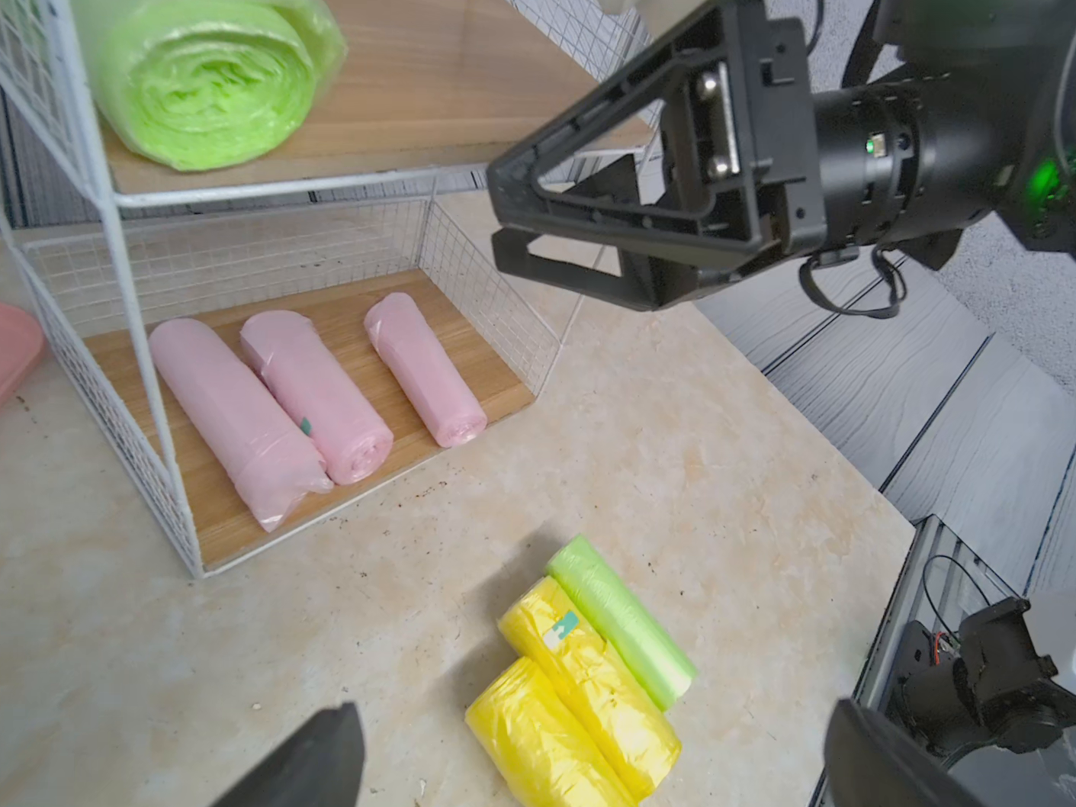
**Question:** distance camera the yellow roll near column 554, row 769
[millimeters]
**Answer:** 290

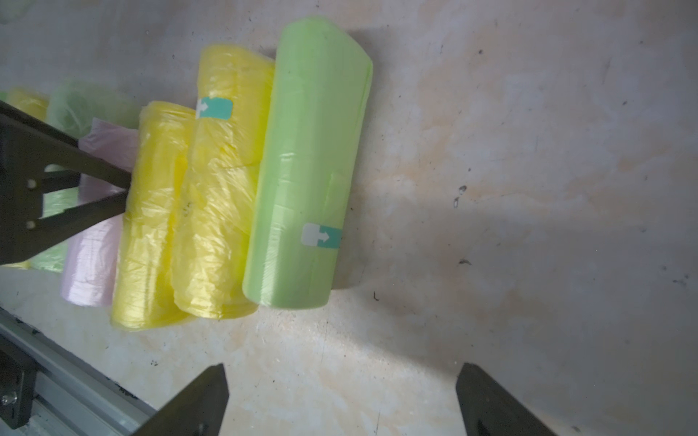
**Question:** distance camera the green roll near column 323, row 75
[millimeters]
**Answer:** 109

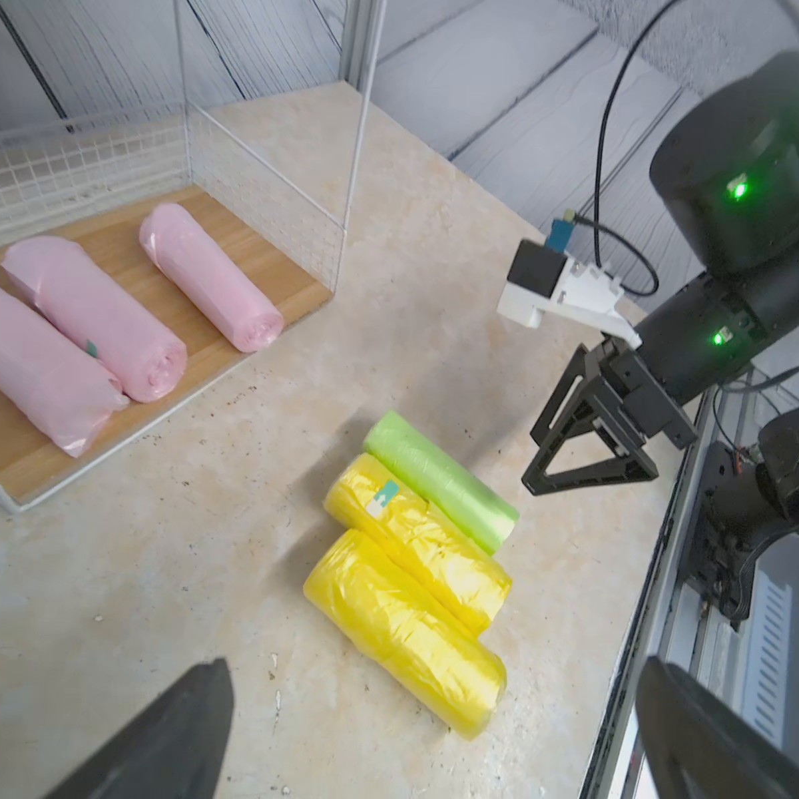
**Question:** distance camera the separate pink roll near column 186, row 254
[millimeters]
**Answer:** 356

